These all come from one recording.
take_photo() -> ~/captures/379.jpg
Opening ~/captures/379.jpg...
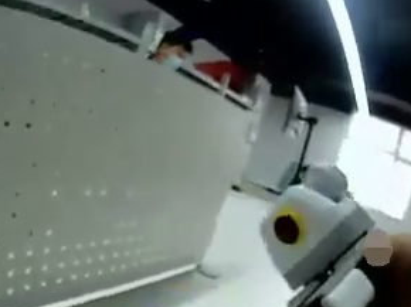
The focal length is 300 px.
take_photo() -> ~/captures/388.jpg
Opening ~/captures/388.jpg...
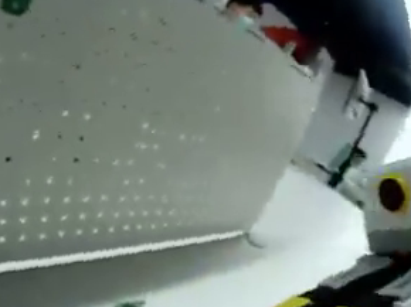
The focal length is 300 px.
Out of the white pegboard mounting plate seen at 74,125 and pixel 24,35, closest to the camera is pixel 24,35.
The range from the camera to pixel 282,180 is 1.44m.
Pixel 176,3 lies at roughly 0.31m from the camera.
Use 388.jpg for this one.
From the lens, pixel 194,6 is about 0.32m away.
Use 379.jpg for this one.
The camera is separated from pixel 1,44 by 0.23m.
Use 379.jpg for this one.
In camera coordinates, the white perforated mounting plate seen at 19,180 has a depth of 0.28m.
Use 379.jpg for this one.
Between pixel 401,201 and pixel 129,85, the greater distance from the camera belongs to pixel 401,201.
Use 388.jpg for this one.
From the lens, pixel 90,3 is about 0.24m away.
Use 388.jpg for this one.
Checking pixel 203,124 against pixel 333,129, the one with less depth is pixel 203,124.
